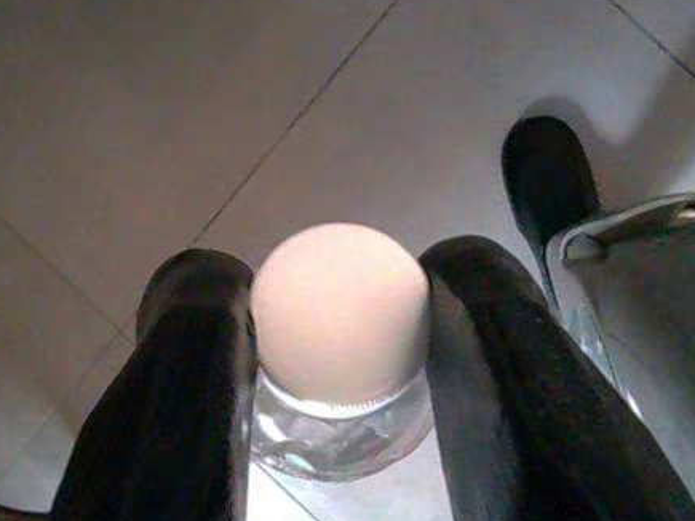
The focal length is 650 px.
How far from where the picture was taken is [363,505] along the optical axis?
74.1 cm

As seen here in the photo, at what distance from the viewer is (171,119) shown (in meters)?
0.653

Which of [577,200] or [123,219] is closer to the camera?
[577,200]

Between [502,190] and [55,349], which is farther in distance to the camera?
[55,349]

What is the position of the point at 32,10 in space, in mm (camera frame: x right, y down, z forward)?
(-330, -263, 651)

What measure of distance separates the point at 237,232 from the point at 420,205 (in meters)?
0.192

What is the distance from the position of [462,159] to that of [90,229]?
412 mm

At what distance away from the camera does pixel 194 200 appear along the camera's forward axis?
675 mm

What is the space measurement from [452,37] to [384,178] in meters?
0.141

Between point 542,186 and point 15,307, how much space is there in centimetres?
62.8

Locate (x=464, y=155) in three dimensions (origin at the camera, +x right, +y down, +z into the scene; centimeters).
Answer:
(10.7, -9.8, 61.7)

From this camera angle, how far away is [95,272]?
733 millimetres

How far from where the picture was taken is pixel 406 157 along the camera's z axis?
0.625m

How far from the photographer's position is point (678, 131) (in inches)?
23.00

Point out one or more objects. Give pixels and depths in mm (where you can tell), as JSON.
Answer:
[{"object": "tiled floor", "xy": [253, 53], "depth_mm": 620}, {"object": "small glass jar", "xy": [341, 382]}]

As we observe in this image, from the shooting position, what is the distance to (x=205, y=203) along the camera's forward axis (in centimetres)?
67.4

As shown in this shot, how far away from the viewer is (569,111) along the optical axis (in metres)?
0.593
